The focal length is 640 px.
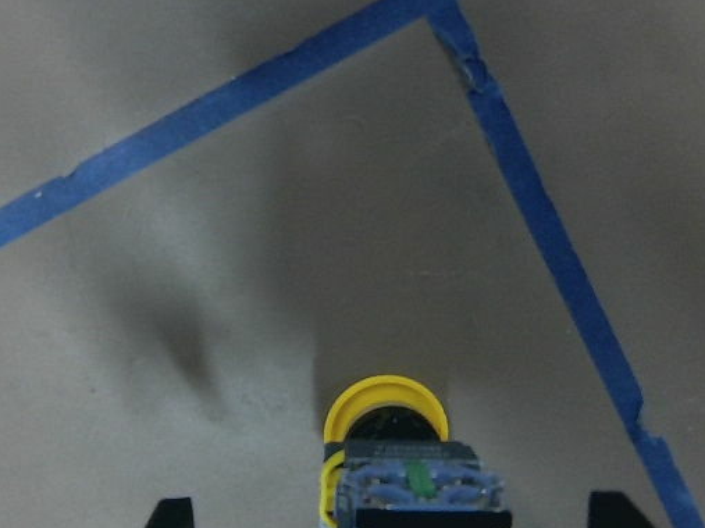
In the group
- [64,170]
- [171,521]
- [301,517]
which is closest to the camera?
[171,521]

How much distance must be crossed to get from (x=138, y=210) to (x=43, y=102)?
0.132 feet

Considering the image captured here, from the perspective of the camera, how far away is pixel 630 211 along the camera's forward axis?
0.665 feet

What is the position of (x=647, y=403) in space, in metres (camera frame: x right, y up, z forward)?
(0.096, -0.046, 0.212)

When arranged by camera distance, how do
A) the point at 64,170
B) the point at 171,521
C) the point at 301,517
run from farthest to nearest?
the point at 301,517
the point at 64,170
the point at 171,521

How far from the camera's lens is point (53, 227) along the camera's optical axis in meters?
0.19

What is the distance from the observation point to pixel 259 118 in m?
0.19

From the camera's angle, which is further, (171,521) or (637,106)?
(637,106)

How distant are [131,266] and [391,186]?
0.269 ft

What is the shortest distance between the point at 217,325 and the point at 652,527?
0.416 feet

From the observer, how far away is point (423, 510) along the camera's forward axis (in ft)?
0.43

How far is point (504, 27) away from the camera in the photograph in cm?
19.3

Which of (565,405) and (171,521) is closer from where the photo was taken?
(171,521)

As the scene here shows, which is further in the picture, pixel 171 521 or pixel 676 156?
pixel 676 156

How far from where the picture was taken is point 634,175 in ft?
0.66

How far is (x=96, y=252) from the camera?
19.1cm

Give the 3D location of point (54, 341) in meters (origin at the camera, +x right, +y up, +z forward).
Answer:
(-0.091, -0.023, 0.194)

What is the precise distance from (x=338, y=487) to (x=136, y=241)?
0.10m

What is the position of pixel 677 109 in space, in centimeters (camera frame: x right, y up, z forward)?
(9.9, 4.7, 20.0)

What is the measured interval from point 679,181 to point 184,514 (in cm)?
17.2

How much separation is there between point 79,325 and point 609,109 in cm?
17.3

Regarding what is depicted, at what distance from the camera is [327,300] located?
0.20 meters

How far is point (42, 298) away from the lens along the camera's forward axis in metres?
0.19
